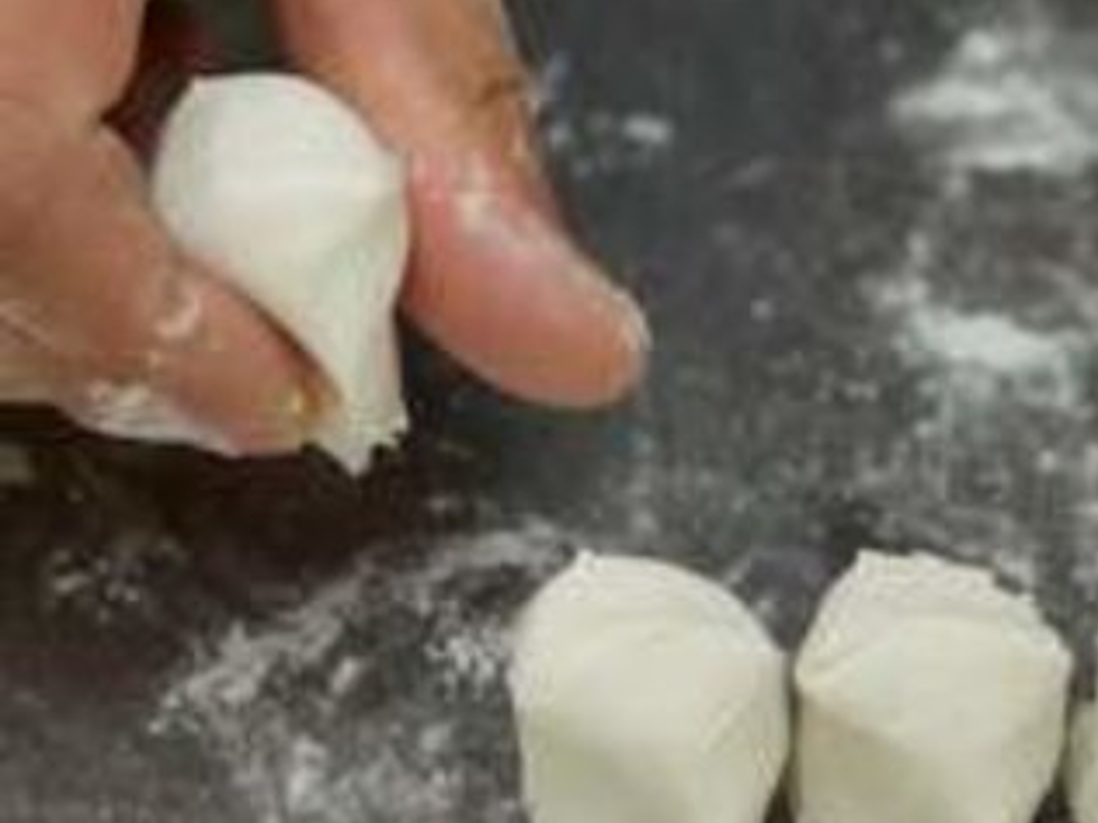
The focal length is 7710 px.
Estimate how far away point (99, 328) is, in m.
0.721
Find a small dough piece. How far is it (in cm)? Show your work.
Position in the image: (300, 234)
Edge pixels: (224, 78), (397, 439)
Size in the image = √((397 - 224)² + (439 - 78)²) = 400 px
Actual size ≈ 3.8 cm
Depth = focal length · actual size / size in the image = 7710 · 3.8 / 400 = 73.2 cm
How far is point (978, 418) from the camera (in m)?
0.790
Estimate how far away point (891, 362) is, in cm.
79.7
